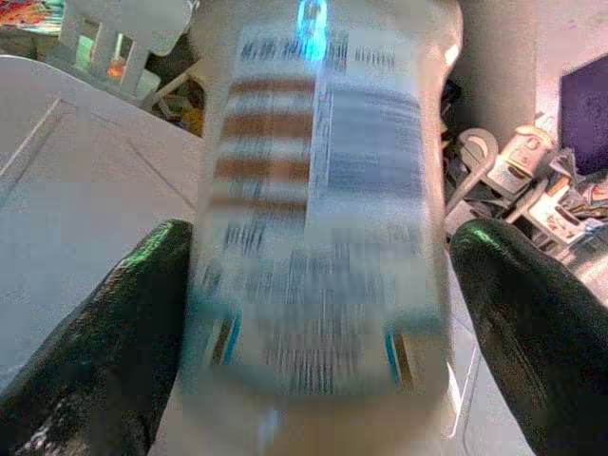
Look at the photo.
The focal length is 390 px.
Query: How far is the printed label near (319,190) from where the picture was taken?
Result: 2.9 inches
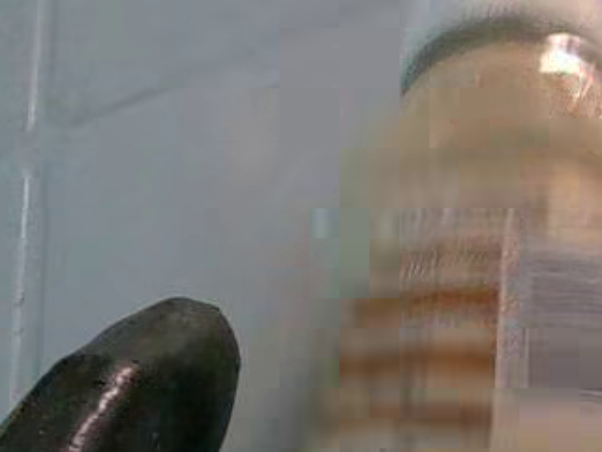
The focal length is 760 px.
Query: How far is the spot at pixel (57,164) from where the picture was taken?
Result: 7.7 inches
